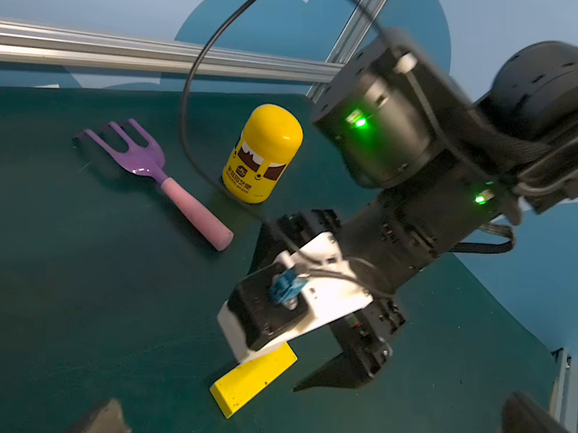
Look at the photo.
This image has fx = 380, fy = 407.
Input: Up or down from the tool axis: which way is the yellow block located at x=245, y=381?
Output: down
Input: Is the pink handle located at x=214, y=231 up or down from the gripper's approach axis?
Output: down
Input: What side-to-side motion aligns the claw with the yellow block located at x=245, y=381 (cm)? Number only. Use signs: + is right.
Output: -5.9
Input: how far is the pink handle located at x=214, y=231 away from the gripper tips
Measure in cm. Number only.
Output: 34.0
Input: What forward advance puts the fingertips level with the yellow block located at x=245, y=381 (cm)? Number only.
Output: 16.1
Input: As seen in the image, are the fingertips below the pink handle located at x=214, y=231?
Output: yes
